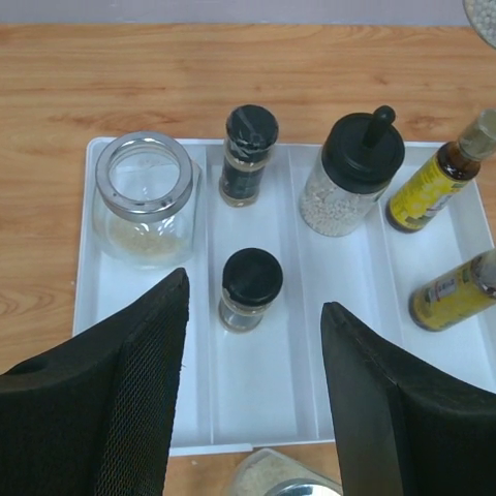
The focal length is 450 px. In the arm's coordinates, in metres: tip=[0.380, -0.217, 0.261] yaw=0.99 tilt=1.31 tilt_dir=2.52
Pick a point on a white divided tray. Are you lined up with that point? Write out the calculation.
White divided tray: pixel (252, 392)
Going straight down, the gripper lands at: (219, 398)
Error right in the picture ≈ 0.027 m
Error up in the picture ≈ 0.006 m
Picture right, in the arm's axes = (cos(yaw), sin(yaw)) = (cos(0.99), sin(0.99)) = (0.549, 0.836)
Picture up, in the arm's axes = (-sin(yaw), cos(yaw)) = (-0.836, 0.549)
Move = error right × picture right + error up × picture up = 0.027 × (0.549, 0.836) + 0.006 × (-0.836, 0.549) = (0.010, 0.026) m
New position = tip + move = (0.380, -0.217) + (0.010, 0.026) = (0.390, -0.191) m
Length of the move = √(0.010² + 0.026²) = 0.028 m
Lined up (within 0.02 m)? 0.028 ≥ 0.02, so no
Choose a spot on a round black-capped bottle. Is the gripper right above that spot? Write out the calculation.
Round black-capped bottle: pixel (252, 124)
Going straight down, the gripper lands at: (219, 398)
Error right in the picture ≈ 0.011 m
Error up in the picture ≈ 0.188 m
Picture right, in the arm's axes = (cos(yaw), sin(yaw)) = (cos(0.99), sin(0.99)) = (0.549, 0.836)
Picture up, in the arm's axes = (-sin(yaw), cos(yaw)) = (-0.836, 0.549)
Move = error right × picture right + error up × picture up = 0.011 × (0.549, 0.836) + 0.188 × (-0.836, 0.549) = (-0.151, 0.112) m
New position = tip + move = (0.380, -0.217) + (-0.151, 0.112) = (0.229, -0.105) m
Length of the move = √((-0.151)² + 0.112²) = 0.188 m
Lined up (within 0.02 m)? 0.188 ≥ 0.02, so no
